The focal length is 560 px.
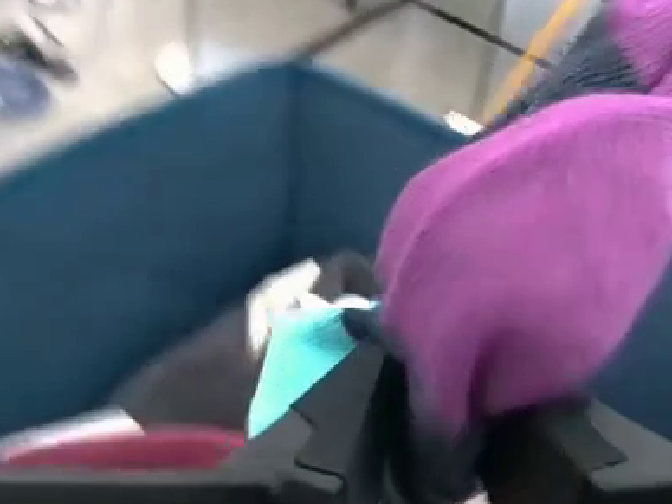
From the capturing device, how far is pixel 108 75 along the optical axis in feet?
6.08

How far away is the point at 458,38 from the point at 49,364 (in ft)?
8.17

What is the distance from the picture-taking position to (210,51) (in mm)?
2042

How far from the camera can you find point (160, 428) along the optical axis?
229 millimetres

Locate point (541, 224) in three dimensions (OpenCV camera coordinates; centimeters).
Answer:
(2.5, -0.3, 6.7)

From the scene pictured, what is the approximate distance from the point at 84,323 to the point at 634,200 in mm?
214

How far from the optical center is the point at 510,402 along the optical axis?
77 mm

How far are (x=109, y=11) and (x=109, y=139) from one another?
7.179 ft

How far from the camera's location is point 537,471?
0.07 metres

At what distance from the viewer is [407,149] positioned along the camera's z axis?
9.81 inches

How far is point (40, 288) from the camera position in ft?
0.68

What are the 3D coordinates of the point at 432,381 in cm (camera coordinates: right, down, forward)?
(1.3, 1.8, 7.7)

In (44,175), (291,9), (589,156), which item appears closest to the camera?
(589,156)

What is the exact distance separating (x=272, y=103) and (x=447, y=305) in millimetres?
204

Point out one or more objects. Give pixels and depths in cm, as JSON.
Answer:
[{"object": "purple-maroon sock", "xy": [560, 227], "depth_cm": 6.7}]

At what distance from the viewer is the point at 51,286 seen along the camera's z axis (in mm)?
210

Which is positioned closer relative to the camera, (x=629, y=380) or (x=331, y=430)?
(x=331, y=430)
